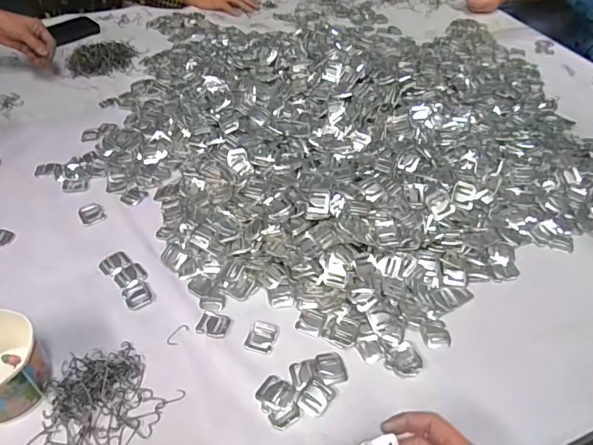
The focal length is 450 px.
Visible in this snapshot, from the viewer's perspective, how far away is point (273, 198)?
602mm

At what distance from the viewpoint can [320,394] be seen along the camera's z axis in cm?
46.6

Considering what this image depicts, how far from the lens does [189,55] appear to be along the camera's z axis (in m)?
0.950

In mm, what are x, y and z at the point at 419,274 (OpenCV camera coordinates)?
(151, 64, 553)

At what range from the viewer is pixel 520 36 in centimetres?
104.2

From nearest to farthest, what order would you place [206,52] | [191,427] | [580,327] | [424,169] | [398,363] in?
[191,427] < [398,363] < [580,327] < [424,169] < [206,52]

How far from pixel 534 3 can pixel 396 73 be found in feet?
2.652

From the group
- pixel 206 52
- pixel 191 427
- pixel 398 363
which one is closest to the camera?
pixel 191 427

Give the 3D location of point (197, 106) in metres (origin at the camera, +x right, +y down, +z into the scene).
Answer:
(-0.167, -0.196, 0.760)

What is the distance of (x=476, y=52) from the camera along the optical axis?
0.961 metres

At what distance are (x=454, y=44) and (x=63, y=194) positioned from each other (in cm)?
83.7

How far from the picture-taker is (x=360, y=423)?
0.447 metres

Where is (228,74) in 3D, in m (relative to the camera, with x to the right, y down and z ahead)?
(-0.119, -0.257, 0.782)

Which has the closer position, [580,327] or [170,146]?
[580,327]

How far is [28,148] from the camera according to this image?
738 millimetres

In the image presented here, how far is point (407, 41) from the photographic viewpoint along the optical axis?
39.77 inches

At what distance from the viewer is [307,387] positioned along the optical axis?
47.0cm

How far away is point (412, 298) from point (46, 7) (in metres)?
1.213

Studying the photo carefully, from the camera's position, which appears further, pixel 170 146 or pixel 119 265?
pixel 170 146

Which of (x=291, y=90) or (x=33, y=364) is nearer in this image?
(x=33, y=364)

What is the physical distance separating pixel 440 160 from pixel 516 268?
0.593 ft

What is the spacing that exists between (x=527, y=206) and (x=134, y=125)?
2.088 feet

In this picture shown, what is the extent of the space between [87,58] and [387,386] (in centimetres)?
83.1
